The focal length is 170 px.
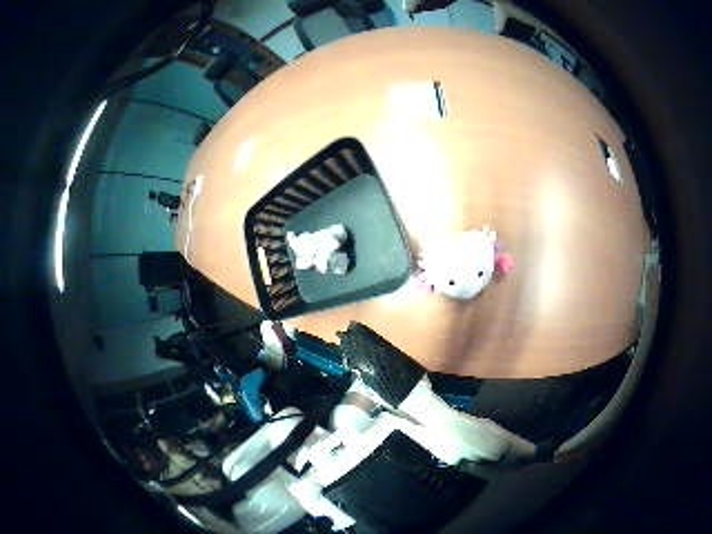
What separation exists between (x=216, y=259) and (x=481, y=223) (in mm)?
1117

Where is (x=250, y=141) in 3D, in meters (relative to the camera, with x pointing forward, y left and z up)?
(0.615, 0.505, 0.592)

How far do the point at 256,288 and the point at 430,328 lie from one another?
42.1 cm

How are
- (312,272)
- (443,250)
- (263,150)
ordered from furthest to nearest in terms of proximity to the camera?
(263,150), (312,272), (443,250)

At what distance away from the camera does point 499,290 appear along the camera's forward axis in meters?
0.274

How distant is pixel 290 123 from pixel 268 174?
22.2 cm

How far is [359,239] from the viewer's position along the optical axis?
1.305 feet

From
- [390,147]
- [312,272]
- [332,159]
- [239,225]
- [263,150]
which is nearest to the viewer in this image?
[332,159]

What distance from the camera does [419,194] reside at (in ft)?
1.110

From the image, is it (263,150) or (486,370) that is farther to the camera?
(263,150)

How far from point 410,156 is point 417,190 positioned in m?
0.087

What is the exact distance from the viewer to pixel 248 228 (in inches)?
15.73

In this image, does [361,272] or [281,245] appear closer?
[361,272]

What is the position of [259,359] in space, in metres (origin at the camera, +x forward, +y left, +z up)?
(1.196, 0.817, -0.835)

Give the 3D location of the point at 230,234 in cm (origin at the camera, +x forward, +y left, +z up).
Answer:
(67.4, 58.4, 13.2)

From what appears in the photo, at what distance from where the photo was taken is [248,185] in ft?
1.983

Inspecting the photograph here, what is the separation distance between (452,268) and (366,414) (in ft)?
1.071

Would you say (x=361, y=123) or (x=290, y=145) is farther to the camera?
(x=290, y=145)

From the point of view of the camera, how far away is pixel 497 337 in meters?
0.273

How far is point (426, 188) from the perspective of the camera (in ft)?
1.087

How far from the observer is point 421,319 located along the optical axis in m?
0.346

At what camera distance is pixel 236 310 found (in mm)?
2205

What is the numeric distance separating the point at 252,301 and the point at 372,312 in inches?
20.05
